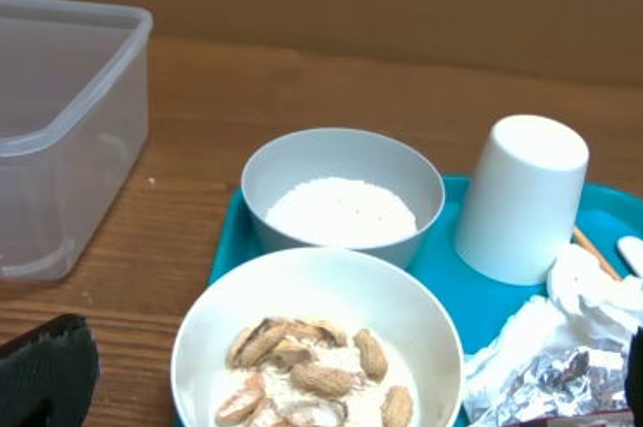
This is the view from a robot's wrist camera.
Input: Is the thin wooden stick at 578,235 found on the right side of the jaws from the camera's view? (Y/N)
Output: Y
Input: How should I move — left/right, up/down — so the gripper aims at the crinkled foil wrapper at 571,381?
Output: 3.7 inches right, 5.2 inches down
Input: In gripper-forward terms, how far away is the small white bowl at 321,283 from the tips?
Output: 6.0 inches
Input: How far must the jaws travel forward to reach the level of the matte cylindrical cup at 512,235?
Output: 7.8 inches
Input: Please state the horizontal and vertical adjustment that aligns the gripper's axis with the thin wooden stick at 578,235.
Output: 5.4 inches right, 5.4 inches down
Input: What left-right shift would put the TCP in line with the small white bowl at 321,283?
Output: 0.8 inches left
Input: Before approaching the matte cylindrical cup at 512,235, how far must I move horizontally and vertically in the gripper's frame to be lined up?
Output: 3.4 inches right, 4.6 inches down
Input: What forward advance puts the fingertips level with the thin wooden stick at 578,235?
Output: 9.0 inches
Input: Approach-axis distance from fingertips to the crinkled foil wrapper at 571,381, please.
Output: 4.3 inches
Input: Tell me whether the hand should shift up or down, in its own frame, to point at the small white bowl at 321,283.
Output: down
